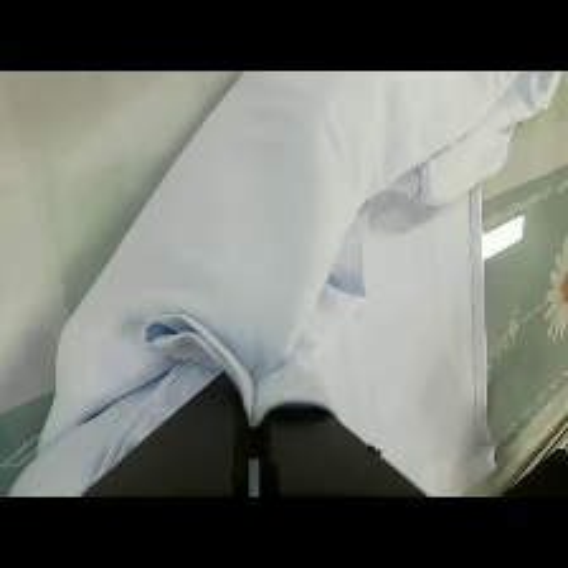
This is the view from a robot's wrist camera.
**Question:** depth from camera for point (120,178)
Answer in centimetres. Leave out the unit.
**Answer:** 23.8

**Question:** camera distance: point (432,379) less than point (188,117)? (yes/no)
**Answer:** No.

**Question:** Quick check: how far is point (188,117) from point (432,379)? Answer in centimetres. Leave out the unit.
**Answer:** 29.4

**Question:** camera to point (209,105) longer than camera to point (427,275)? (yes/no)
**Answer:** No.

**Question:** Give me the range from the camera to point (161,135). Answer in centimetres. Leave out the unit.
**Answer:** 24.7

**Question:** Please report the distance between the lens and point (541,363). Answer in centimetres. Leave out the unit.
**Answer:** 62.2

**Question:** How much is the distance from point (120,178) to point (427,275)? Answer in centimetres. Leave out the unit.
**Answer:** 25.4

